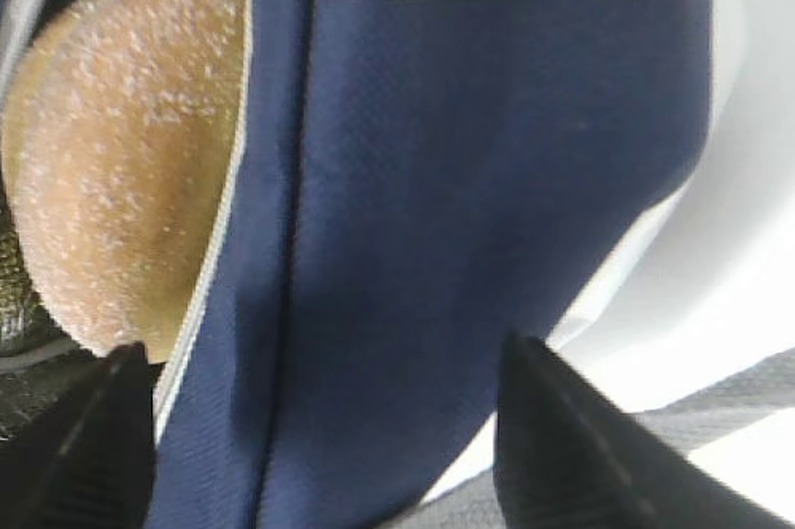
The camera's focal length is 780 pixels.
(1) Which way is the golden-brown bread from the fingertips, left or right, and how far?
Solution: Left: 3.7 centimetres.
(2) how far do I still have to push forward to be even with the golden-brown bread
Solution: 4.8 centimetres.
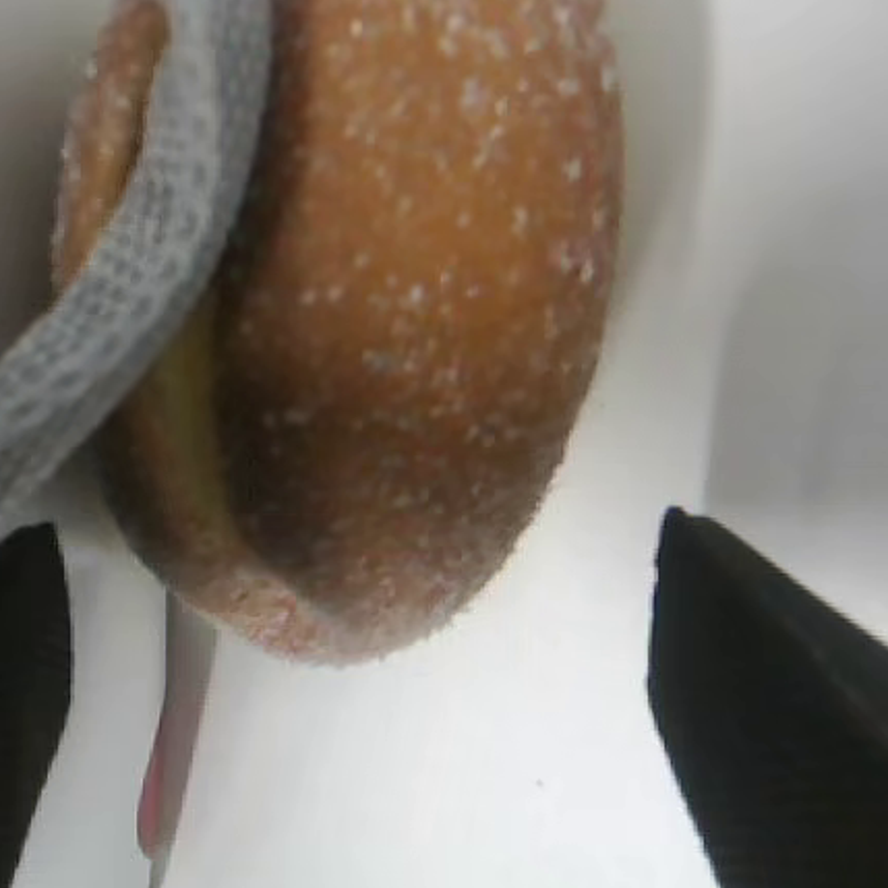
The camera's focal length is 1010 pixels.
(3) Which way is the bread from the fingertips, left or right, and how far?
Solution: Left: 0.3 centimetres.
